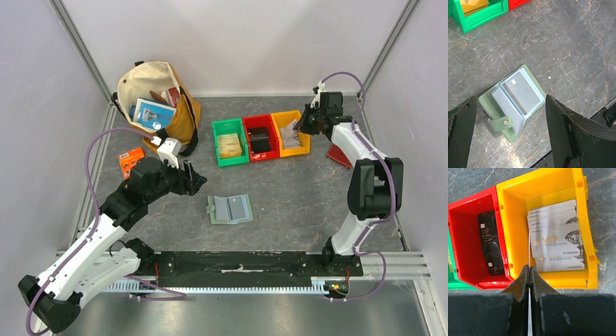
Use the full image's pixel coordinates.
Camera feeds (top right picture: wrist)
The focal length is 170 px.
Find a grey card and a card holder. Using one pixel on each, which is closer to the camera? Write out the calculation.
Grey card: at (521, 89), depth ~ 38.1 cm
Card holder: at (496, 105), depth ~ 33.8 cm
Compare the depths: 33.8 < 38.1
Closer: card holder
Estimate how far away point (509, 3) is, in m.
0.38
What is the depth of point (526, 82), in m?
0.39
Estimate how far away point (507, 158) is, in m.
0.35
